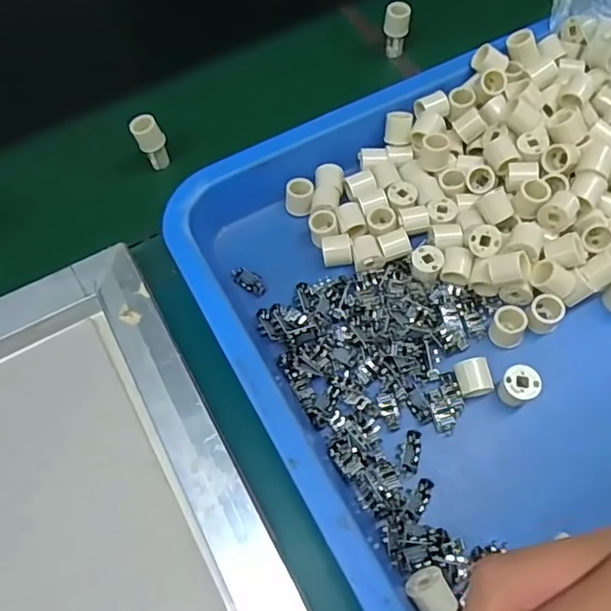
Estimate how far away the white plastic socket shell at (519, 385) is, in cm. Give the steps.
Opposite edges: (497, 387), (542, 387)
Actual size ≈ 2.6 cm
Size in pixels = 542 - 497 = 45 px
Focal length ≈ 570 px
Distance from the camera = focal length × actual size / size in pixels = 570 × 2.6 / 45 = 32.9 cm
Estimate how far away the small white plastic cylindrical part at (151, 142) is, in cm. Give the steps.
Opposite edges: (138, 115), (166, 168)
Actual size ≈ 4.5 cm
Size in pixels = √((166 - 138)² + (168 - 115)²) = 60 px
Distance from the camera = focal length × actual size / size in pixels = 570 × 4.5 / 60 = 42.8 cm
